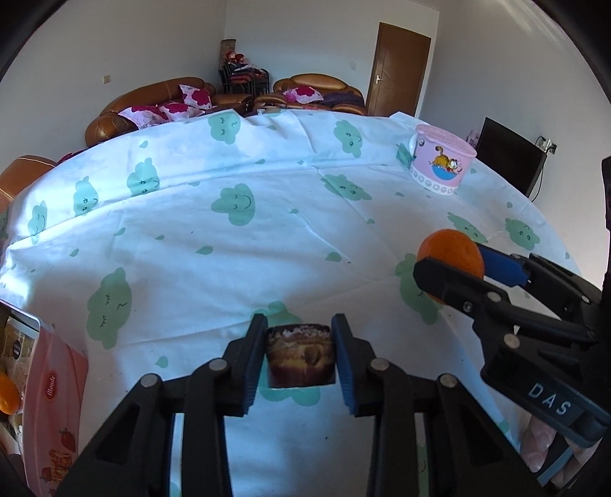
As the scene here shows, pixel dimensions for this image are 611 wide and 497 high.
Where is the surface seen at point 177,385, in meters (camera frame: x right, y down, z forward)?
(-0.045, 0.045, 0.069)

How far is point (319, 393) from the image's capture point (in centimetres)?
11.4

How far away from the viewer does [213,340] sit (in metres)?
0.128

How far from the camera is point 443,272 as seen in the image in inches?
3.94

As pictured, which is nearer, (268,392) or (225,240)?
(268,392)

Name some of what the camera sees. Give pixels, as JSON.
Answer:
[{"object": "printed label", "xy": [51, 385]}]

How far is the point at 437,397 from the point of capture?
0.059m

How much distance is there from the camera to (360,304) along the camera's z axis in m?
0.155

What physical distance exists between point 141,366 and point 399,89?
4.470m

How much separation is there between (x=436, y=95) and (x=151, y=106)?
3.830m

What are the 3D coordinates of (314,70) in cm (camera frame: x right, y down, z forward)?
(26.0, -315.4, 289.2)

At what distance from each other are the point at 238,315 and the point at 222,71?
13.607 ft

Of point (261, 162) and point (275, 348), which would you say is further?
point (261, 162)

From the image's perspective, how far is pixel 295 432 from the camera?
9.7 centimetres

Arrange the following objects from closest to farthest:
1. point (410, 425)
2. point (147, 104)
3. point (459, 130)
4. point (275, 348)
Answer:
point (410, 425)
point (275, 348)
point (147, 104)
point (459, 130)

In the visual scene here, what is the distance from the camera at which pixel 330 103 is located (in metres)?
2.640

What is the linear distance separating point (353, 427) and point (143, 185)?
1.024 ft

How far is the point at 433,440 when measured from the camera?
48 millimetres
